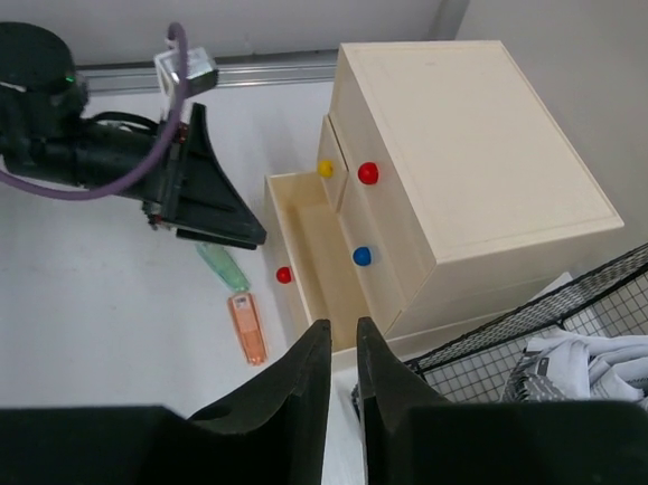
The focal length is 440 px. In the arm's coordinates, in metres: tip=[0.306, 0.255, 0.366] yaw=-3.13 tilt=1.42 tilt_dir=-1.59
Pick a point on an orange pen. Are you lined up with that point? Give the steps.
Orange pen: at (242, 304)
Going straight down, the gripper lands at: (278, 466)
Error right in the picture ~ -0.055 m
Error up in the picture ~ 0.167 m
Picture right, in the arm's axes = (cos(yaw), sin(yaw)) = (cos(-3.13), sin(-3.13)) = (-1.000, -0.012)
Picture up, in the arm's axes = (-sin(yaw), cos(yaw)) = (0.012, -1.000)
Move = error right * picture right + error up * picture up = -0.055 * (-1.000, -0.012) + 0.167 * (0.012, -1.000) = (0.057, -0.166) m
Goal = tip + move = (0.306, 0.255) + (0.057, -0.166) = (0.363, 0.089) m
Distance to move = sqrt(0.057**2 + (-0.166)**2) = 0.176 m
Lined up (within 0.02 m)? 0.176 >= 0.02, so no
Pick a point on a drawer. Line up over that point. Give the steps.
Drawer: at (376, 276)
Going straight down, the gripper lands at: (278, 466)
Error right in the picture ~ 0.069 m
Error up in the picture ~ 0.148 m
Picture right, in the arm's axes = (cos(yaw), sin(yaw)) = (cos(-3.13), sin(-3.13)) = (-1.000, -0.012)
Picture up, in the arm's axes = (-sin(yaw), cos(yaw)) = (0.012, -1.000)
Move = error right * picture right + error up * picture up = 0.069 * (-1.000, -0.012) + 0.148 * (0.012, -1.000) = (-0.067, -0.149) m
Goal = tip + move = (0.306, 0.255) + (-0.067, -0.149) = (0.239, 0.106) m
Distance to move = sqrt((-0.067)**2 + (-0.149)**2) = 0.163 m
Lined up before moving (within 0.02 m)? 0.163 >= 0.02, so no
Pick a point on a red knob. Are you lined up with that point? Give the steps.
Red knob: at (369, 173)
Going straight down, the gripper lands at: (278, 466)
Error right in the picture ~ 0.043 m
Error up in the picture ~ 0.199 m
Picture right, in the arm's axes = (cos(yaw), sin(yaw)) = (cos(-3.13), sin(-3.13)) = (-1.000, -0.012)
Picture up, in the arm's axes = (-sin(yaw), cos(yaw)) = (0.012, -1.000)
Move = error right * picture right + error up * picture up = 0.043 * (-1.000, -0.012) + 0.199 * (0.012, -1.000) = (-0.041, -0.200) m
Goal = tip + move = (0.306, 0.255) + (-0.041, -0.200) = (0.265, 0.055) m
Distance to move = sqrt((-0.041)**2 + (-0.200)**2) = 0.204 m
Lined up (within 0.02 m)? 0.204 >= 0.02, so no
